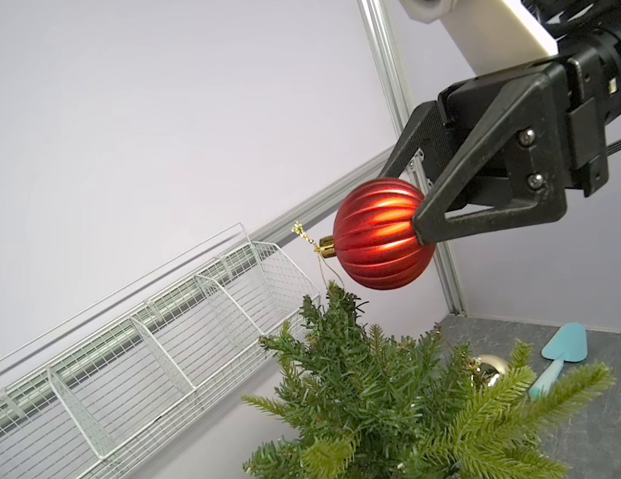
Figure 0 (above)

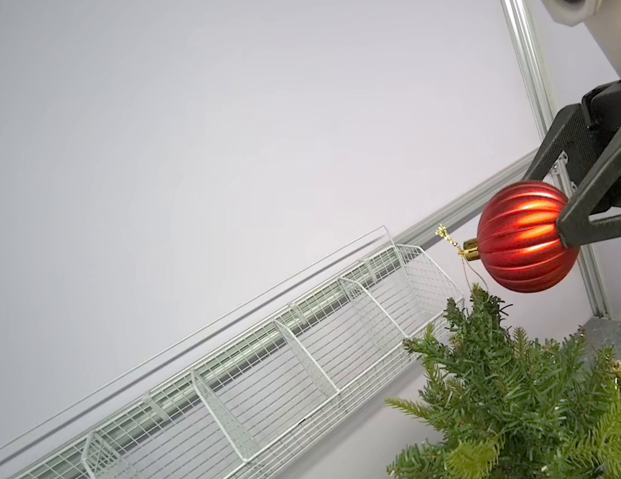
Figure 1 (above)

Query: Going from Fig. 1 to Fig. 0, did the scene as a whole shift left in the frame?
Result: Yes.
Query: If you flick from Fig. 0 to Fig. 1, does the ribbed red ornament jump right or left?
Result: Right.
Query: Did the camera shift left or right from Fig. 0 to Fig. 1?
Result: Left.
